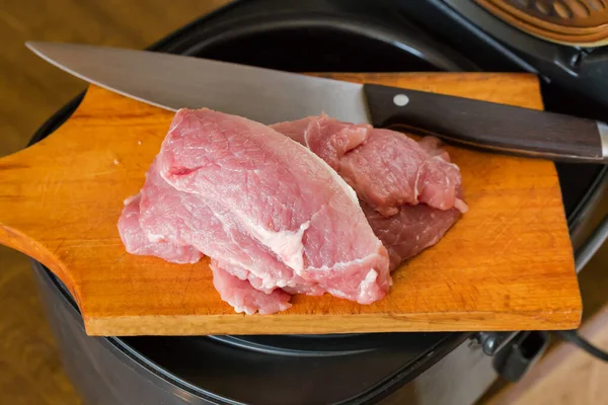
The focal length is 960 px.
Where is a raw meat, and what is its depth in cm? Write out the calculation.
Location: (292, 206)
Endpoints: (128, 206), (465, 206)
Span in pixels = 465 - 128 = 337 px
True span: about 16.6 cm
Depth = focal length * true span / span in pixels = 960 * 16.6 / 337 = 47.3 cm
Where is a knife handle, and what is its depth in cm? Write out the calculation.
Location: (489, 125)
Endpoints: (368, 100), (607, 147)
Span in pixels = sqrt((607 - 368)^2 + (147 - 100)^2) = 244 px
True span: about 13.3 cm
Depth = focal length * true span / span in pixels = 960 * 13.3 / 244 = 52.3 cm
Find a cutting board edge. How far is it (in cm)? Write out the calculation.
Location: (327, 324)
Endpoints: (84, 324), (579, 320)
Span in pixels = sqrt((579 - 84)^2 + (324 - 320)^2) = 495 px
True span: about 24.4 cm
Depth = focal length * true span / span in pixels = 960 * 24.4 / 495 = 47.3 cm
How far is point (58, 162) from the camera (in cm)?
52.4
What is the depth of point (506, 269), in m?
0.483
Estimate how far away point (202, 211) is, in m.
0.477
